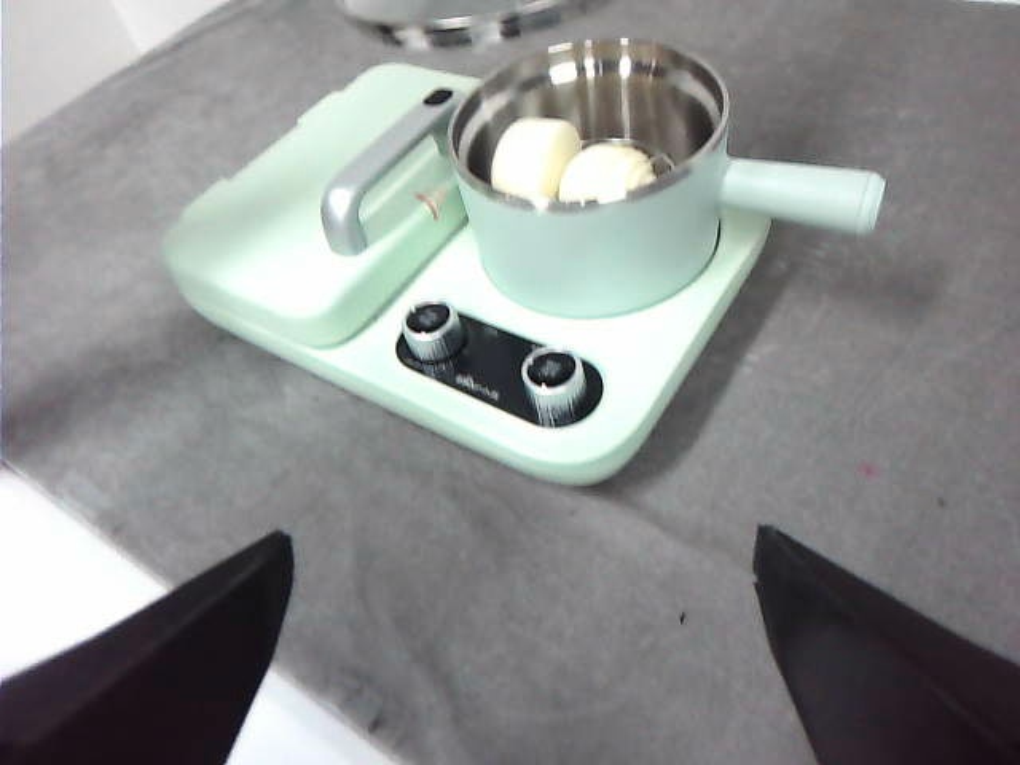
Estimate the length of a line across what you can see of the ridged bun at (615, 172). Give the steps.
Real span ≈ 5.0 cm
Endpoints: (564, 172), (652, 172)
Span in pixels = 652 - 564 = 88 px
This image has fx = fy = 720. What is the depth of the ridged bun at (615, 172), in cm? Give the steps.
Distance = focal length * real span / span in pixels = 720 * 5.0 / 88 = 40.9 cm
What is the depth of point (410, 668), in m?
0.37
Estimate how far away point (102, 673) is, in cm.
7.9
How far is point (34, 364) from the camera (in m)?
0.56
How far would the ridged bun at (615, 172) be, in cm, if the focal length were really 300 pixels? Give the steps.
Distance = focal length * real span / span in pixels = 300 * 5.0 / 88 = 17.0 cm
